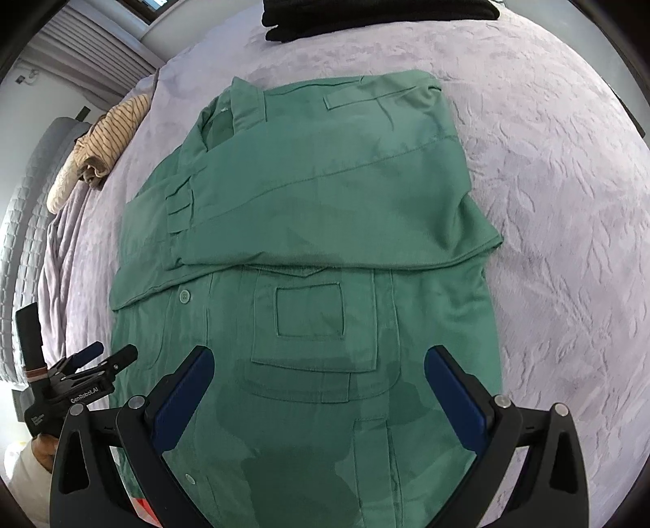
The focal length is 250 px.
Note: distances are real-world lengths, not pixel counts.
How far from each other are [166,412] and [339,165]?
0.206 meters

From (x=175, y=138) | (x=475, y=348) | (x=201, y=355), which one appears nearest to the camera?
(x=201, y=355)

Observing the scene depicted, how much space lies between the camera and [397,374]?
0.143 meters

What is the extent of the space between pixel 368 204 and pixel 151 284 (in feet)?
0.946

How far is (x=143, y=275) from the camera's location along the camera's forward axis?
0.295 m

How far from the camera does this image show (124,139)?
555 mm

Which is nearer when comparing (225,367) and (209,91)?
(225,367)

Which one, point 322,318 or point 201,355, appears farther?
point 322,318

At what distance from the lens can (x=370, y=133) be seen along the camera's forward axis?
0.624ft

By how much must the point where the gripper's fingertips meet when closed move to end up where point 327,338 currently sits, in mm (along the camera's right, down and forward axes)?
(4, 8, 43)

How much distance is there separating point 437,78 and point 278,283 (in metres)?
0.258

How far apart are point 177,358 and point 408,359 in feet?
0.708

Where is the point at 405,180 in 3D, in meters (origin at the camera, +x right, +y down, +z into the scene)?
(0.063, -0.071, 0.169)

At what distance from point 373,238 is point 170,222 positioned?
0.275 meters

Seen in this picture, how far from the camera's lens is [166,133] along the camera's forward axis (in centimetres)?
38.4

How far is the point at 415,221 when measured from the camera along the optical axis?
0.532 feet

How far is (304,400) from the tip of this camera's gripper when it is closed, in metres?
0.057

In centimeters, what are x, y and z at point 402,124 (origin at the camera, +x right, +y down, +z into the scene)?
(7.1, -12.9, 17.8)

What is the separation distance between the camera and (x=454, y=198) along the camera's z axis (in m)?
0.142

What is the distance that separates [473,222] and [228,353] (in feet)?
0.702

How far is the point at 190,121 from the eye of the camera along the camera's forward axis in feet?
1.154

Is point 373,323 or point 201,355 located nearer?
point 201,355

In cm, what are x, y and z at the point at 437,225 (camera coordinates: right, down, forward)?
(7.9, -3.4, 15.3)

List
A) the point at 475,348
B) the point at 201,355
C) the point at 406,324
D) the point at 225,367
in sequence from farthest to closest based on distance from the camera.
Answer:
1. the point at 225,367
2. the point at 406,324
3. the point at 475,348
4. the point at 201,355

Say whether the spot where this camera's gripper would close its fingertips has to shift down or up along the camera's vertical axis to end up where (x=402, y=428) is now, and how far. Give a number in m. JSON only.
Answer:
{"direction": "down", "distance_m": 0.055}

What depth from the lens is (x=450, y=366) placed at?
3.33 inches

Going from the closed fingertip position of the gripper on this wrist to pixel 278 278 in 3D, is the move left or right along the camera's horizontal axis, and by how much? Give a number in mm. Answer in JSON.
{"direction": "left", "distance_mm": 35}
